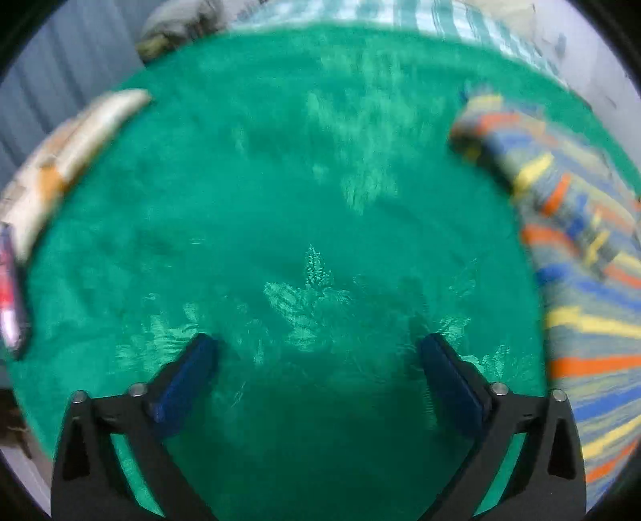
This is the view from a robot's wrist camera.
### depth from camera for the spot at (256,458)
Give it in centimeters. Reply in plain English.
The camera sees the spot at (256,458) at a depth of 7.6 centimeters.

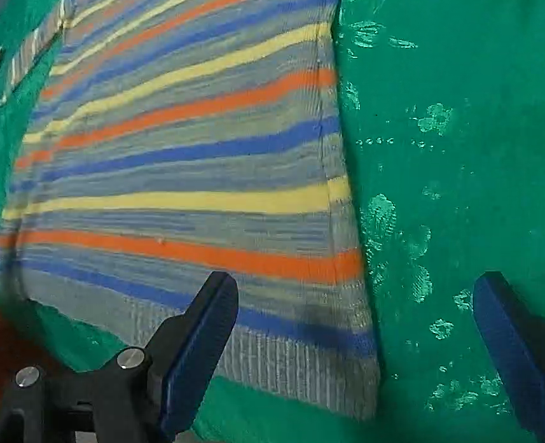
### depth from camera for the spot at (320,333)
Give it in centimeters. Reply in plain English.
The camera sees the spot at (320,333) at a depth of 15.1 centimeters.

